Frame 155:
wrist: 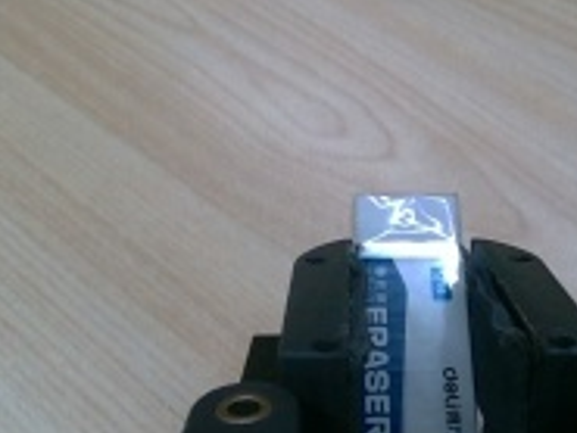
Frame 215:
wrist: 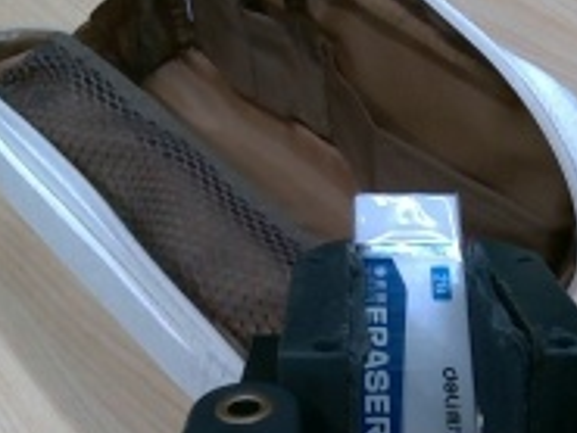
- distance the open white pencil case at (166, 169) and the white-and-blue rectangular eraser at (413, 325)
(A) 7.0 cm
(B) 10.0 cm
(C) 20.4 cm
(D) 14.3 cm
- D
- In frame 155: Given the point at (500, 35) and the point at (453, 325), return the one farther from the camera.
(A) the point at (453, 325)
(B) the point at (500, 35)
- B
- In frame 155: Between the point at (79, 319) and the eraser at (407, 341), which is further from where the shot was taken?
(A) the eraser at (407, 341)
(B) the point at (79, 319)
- B
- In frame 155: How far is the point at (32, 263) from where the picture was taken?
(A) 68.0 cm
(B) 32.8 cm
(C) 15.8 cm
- C
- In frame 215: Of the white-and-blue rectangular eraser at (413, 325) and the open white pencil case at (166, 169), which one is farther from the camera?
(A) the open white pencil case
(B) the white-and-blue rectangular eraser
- A
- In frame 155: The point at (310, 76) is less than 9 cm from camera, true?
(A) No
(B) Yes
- A
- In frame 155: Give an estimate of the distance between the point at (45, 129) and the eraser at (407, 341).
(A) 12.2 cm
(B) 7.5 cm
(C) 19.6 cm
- A
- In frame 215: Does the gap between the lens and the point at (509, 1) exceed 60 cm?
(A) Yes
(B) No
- B
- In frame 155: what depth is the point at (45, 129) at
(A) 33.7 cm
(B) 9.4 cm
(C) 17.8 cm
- C
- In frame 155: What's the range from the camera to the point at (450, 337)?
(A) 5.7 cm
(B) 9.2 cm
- B
